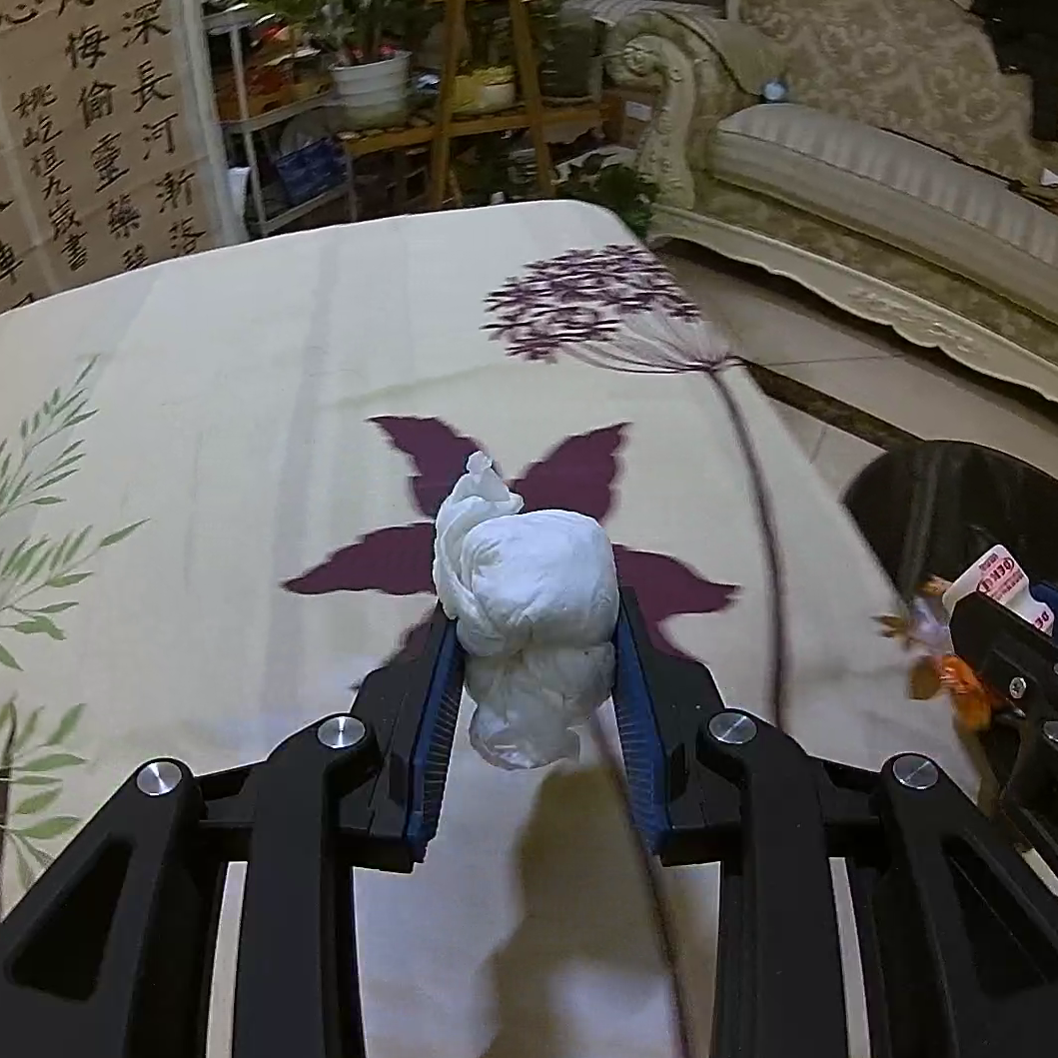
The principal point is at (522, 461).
Along the camera axes (x right, y down, z forward), how far is the crumpled white tissue wad from the camera in each direction? Give signed values in centimeters.
Answer:
(-0.1, 2.3, 10.1)
